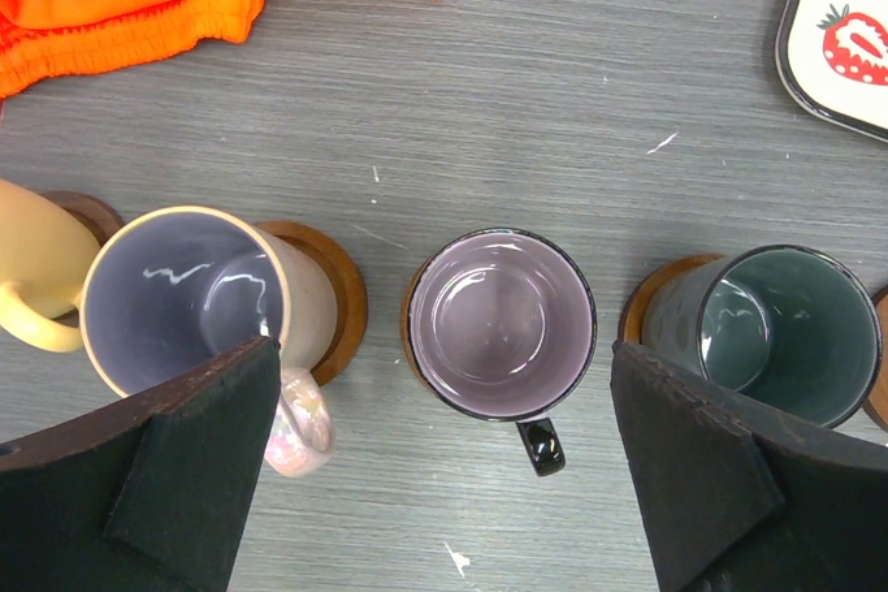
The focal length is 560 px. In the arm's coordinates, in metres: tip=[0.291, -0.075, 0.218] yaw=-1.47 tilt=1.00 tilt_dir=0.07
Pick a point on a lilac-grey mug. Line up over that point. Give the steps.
Lilac-grey mug: at (497, 311)
Spot straight below the gripper: (435, 352)
Error right in the picture ≈ 0.038 m
Error up in the picture ≈ 0.024 m
Picture right, in the arm's axes = (cos(yaw), sin(yaw)) = (cos(-1.47), sin(-1.47)) = (0.101, -0.995)
Picture up, in the arm's axes = (-sin(yaw), cos(yaw)) = (0.995, 0.101)
Move = error right × picture right + error up × picture up = 0.038 × (0.101, -0.995) + 0.024 × (0.995, 0.101) = (0.028, -0.035) m
Goal = tip + move = (0.291, -0.075) + (0.028, -0.035) = (0.319, -0.110) m
Distance to move = √(0.028² + (-0.035)²) = 0.045 m
Lined up already (within 0.02 m)? 0.045 ≥ 0.02, so no
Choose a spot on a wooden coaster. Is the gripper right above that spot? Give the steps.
Wooden coaster: at (349, 328)
Spot straight below the gripper: (435, 352)
Error right in the picture ≈ -0.052 m
Error up in the picture ≈ 0.014 m
Picture right, in the arm's axes = (cos(yaw), sin(yaw)) = (cos(-1.47), sin(-1.47)) = (0.101, -0.995)
Picture up, in the arm's axes = (-sin(yaw), cos(yaw)) = (0.995, 0.101)
Move = error right × picture right + error up × picture up = -0.052 × (0.101, -0.995) + 0.014 × (0.995, 0.101) = (0.009, 0.053) m
Goal = tip + move = (0.291, -0.075) + (0.009, 0.053) = (0.300, -0.022) m
Distance to move = √(0.009² + 0.053²) = 0.054 m
Lined up (within 0.02 m)? 0.054 ≥ 0.02, so no
